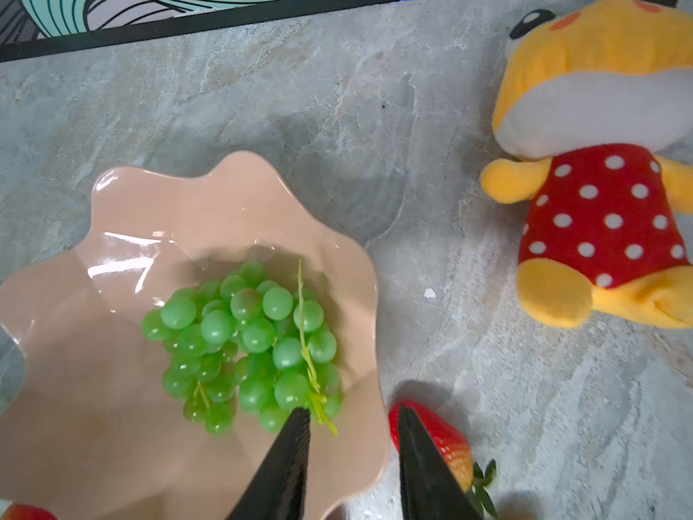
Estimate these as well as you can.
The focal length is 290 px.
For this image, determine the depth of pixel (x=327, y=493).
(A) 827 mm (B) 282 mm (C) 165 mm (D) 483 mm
C
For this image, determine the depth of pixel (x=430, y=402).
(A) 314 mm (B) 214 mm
B
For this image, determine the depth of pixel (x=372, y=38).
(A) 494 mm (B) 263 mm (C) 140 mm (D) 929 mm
B
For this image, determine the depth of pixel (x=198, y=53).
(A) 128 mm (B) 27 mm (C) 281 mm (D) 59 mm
C
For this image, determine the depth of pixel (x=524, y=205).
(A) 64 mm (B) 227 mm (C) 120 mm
B
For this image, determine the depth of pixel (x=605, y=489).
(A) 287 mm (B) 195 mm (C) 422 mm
B
